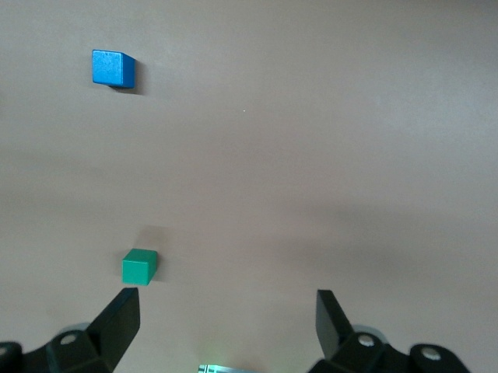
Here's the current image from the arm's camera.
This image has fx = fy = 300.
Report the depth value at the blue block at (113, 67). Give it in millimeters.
464 mm
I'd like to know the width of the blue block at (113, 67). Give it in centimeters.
6.2 cm
